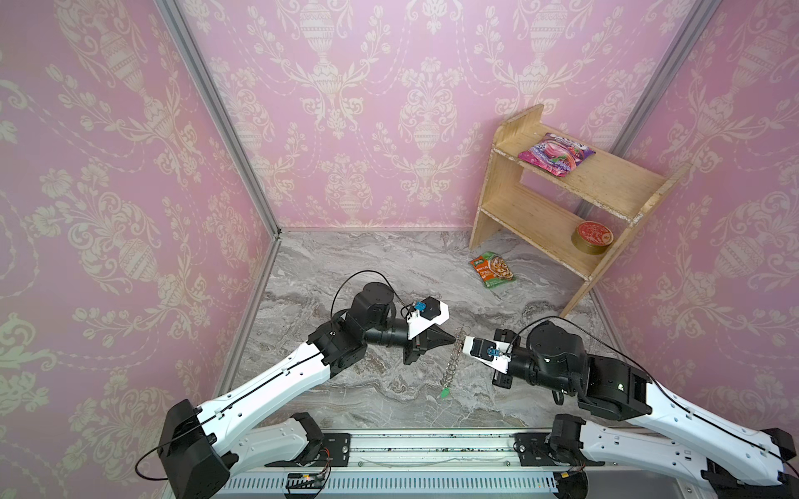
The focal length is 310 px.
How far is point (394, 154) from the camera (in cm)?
102.4
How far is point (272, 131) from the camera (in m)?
0.962
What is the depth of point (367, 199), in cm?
116.6
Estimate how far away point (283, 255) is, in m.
1.153
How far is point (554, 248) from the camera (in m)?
0.890
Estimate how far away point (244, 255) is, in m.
1.057
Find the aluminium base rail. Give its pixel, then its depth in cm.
(520, 457), 73.2 cm
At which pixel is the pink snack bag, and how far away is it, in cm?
(557, 154), 76.7 cm
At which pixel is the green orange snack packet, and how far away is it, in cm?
(493, 270), 109.1 cm
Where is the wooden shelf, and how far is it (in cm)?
(585, 240), 86.1 cm
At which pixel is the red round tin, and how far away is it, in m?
(592, 237), 0.866 m
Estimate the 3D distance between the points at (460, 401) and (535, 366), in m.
0.364
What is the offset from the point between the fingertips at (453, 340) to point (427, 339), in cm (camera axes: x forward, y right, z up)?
-5.0, -5.7, 1.5
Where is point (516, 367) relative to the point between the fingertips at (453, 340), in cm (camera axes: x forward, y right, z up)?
-10.5, 9.4, -1.9
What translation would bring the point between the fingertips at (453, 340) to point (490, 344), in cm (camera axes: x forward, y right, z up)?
-13.6, 4.1, 3.0
